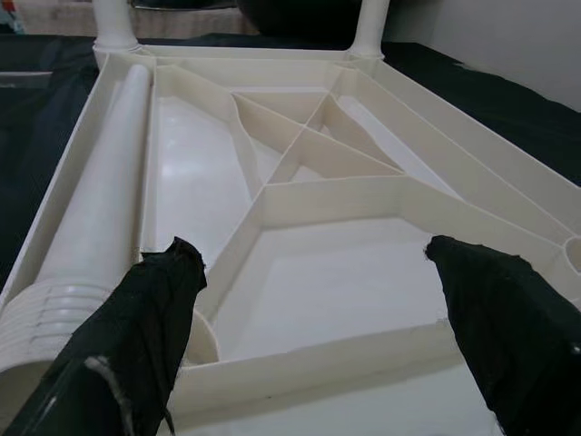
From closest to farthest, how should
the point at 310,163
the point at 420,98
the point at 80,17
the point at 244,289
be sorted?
the point at 244,289 < the point at 310,163 < the point at 420,98 < the point at 80,17

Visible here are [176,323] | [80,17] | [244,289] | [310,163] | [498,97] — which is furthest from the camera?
[80,17]

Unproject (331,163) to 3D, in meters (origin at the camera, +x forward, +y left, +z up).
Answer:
(0.284, -0.027, 0.043)

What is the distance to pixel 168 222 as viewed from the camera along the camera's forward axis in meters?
0.219

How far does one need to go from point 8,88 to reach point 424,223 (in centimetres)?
42.1

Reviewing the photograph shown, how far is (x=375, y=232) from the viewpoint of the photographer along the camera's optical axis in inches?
9.31

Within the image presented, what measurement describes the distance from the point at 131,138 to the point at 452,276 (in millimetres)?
239

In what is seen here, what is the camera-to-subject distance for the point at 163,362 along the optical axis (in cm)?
7.4

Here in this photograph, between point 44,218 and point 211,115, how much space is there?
203 millimetres

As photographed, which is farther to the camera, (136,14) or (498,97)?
(136,14)

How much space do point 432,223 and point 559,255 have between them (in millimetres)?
70

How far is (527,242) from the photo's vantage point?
213mm

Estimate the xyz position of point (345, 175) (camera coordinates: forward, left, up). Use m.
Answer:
(0.280, -0.037, 0.033)

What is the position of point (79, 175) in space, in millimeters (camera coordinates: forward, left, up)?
(228, 134, 27)

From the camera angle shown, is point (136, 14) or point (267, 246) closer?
point (267, 246)

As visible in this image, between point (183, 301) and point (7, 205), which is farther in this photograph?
point (7, 205)

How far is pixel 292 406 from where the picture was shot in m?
0.139

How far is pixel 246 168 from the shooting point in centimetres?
26.7

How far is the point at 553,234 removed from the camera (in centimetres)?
22.4

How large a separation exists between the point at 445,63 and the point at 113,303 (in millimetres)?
689

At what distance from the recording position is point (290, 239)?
222 mm

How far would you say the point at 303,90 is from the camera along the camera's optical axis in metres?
0.437

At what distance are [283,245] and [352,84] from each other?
1.001 ft
